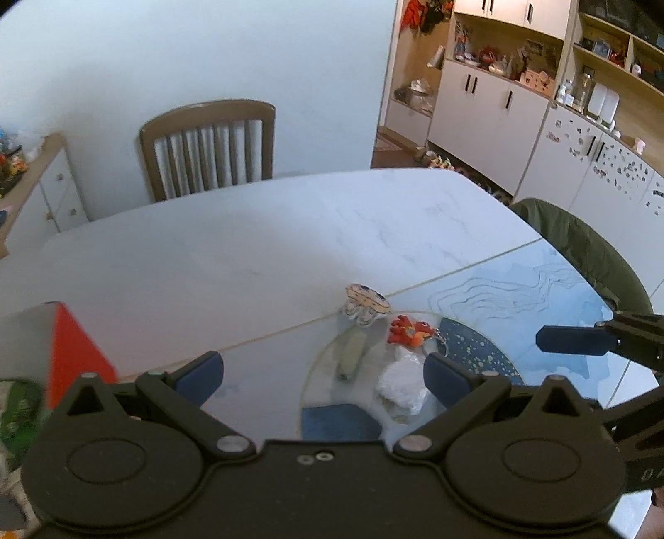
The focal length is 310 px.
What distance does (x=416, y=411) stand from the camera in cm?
23.6

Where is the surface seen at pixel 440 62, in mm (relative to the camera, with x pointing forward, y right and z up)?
(1884, 893, 1741)

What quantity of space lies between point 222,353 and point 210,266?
0.392 feet

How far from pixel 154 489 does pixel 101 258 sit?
40.9 cm

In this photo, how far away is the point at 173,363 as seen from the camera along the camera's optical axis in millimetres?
254

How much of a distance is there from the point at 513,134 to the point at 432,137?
2.548ft

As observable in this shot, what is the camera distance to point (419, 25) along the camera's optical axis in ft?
6.439

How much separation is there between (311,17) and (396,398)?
1.132 meters

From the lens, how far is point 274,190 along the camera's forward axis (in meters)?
0.471

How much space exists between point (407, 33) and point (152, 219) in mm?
2859

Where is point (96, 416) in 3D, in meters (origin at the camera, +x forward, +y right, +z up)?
(0.056, -0.059, -0.035)

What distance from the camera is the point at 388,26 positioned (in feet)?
2.883

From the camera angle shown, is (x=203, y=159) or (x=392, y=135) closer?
(x=203, y=159)

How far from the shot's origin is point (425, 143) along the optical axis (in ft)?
7.677

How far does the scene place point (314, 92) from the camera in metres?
0.987

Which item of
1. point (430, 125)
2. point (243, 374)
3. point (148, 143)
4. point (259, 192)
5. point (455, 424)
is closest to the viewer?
point (455, 424)

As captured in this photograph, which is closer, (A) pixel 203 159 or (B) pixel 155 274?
(B) pixel 155 274

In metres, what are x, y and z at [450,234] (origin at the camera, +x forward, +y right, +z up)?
(0.433, 0.182, 0.070)

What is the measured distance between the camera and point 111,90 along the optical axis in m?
0.638

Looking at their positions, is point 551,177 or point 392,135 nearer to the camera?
point 551,177

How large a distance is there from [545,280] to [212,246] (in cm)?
48.0

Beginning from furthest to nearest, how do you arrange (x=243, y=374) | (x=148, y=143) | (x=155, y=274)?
(x=148, y=143) → (x=155, y=274) → (x=243, y=374)

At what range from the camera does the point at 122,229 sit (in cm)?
37.8
